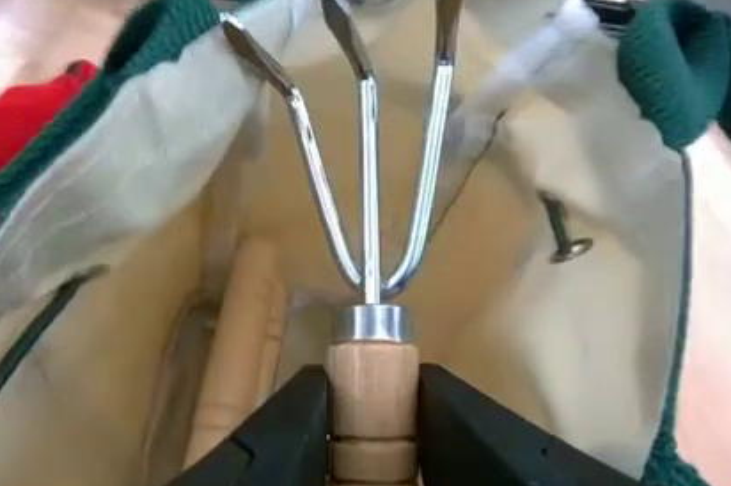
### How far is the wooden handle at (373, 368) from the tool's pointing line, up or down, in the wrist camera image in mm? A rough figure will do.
9 up

